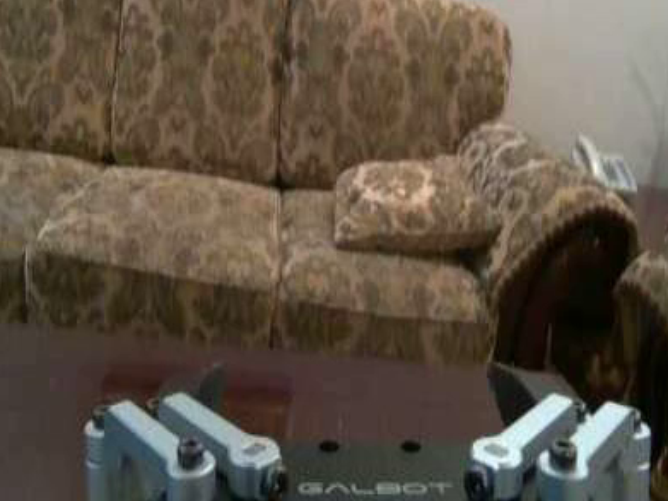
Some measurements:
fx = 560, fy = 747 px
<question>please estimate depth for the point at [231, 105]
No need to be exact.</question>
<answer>Its depth is about 178cm.</answer>
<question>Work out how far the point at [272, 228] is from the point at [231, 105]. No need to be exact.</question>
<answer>It comes to 43cm.</answer>
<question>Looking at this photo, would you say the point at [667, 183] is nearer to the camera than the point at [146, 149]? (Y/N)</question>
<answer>N</answer>
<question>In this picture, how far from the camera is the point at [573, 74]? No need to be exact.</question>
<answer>222cm.</answer>
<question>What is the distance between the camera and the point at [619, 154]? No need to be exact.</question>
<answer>Looks like 231cm.</answer>
